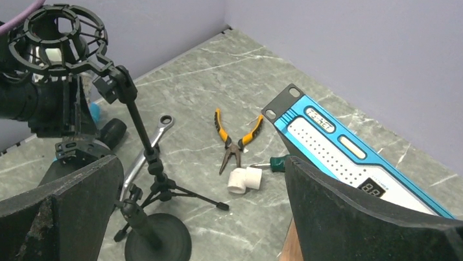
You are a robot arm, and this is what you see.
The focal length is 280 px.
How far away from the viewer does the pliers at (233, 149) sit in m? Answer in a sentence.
The depth is 0.568 m.
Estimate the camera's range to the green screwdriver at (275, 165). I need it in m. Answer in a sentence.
That's 0.533 m.
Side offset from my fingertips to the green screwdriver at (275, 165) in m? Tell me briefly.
0.127 m to the right, more or less.
